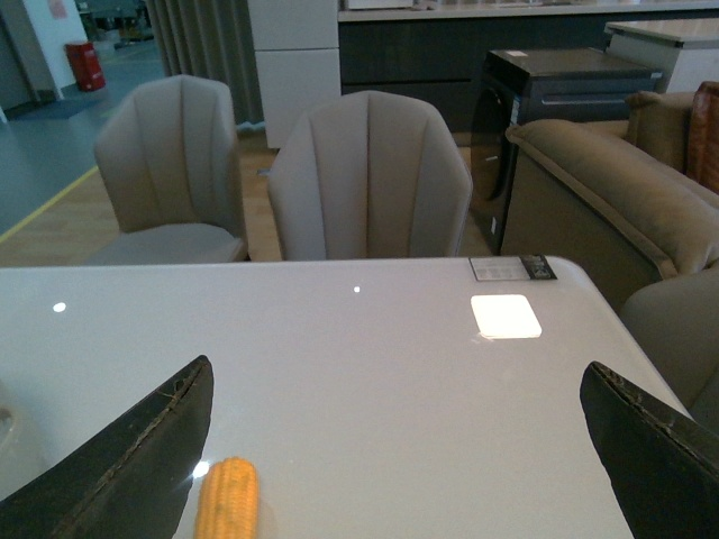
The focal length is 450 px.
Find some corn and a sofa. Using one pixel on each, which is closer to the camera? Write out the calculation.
Corn: at (229, 501), depth: about 35.1 cm
Sofa: at (630, 192), depth: about 115.6 cm
Depths: 35.1 < 115.6
Closer to the camera: corn
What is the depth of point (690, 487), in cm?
7.1
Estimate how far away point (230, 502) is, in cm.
35.1
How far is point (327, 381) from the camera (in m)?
0.577
